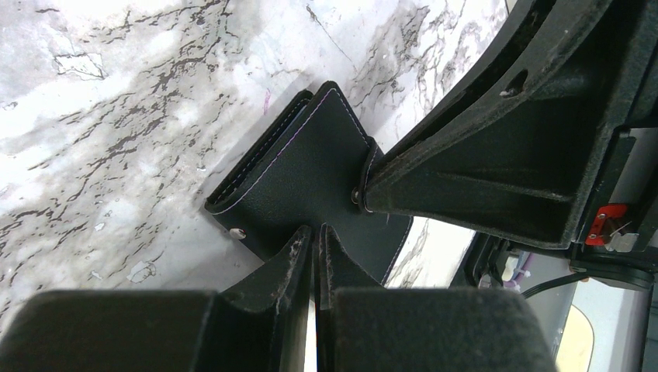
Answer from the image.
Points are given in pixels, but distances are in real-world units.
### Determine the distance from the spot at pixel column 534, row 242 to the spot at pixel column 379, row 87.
Straight line: 11.8 centimeters.

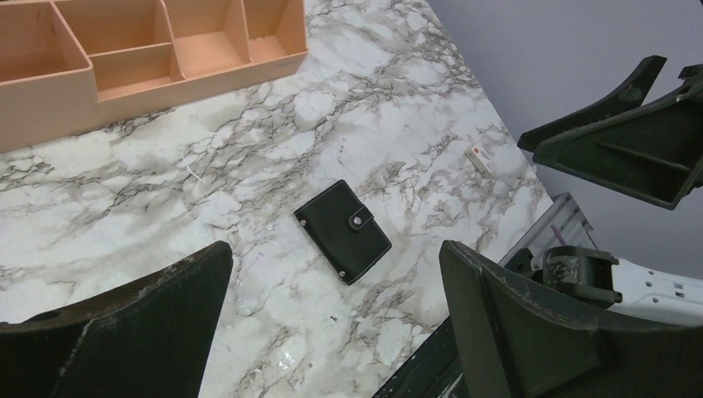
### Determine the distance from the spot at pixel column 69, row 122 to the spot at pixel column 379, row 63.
Straight line: 42.0 centimeters.

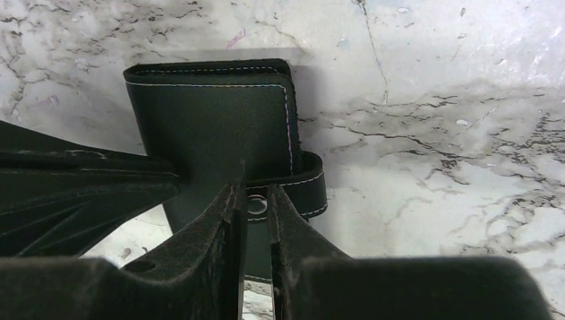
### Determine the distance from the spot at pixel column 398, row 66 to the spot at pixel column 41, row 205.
Straight line: 13.7 centimeters.

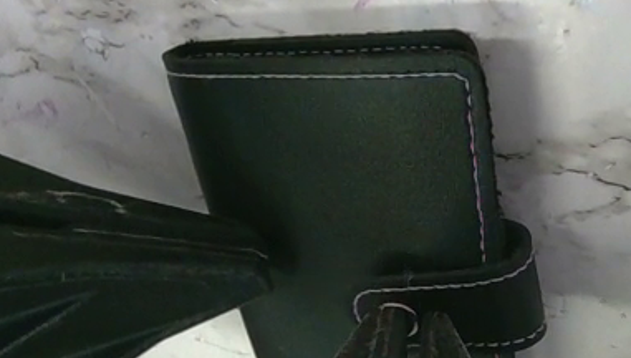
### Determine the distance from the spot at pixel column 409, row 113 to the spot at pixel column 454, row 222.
Straight line: 2.4 centimeters.

